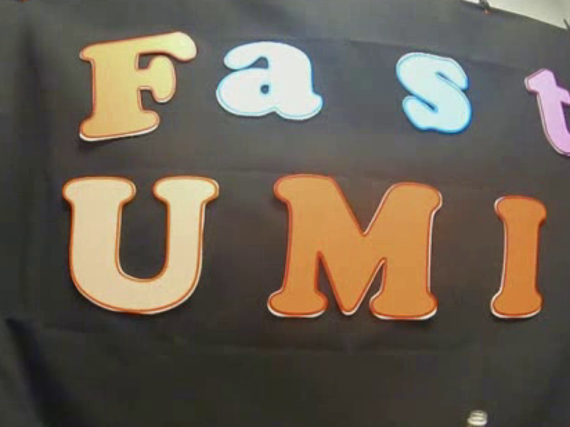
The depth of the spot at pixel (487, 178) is 97.4 cm.
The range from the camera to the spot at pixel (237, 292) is 84.0 cm.
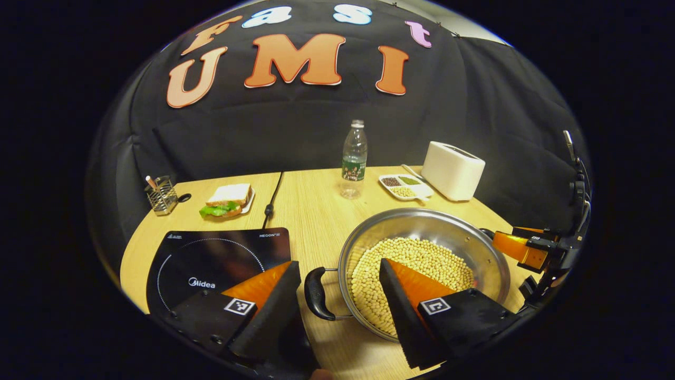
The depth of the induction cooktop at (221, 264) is 17.3 cm.
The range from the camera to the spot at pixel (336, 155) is 69.2 cm.
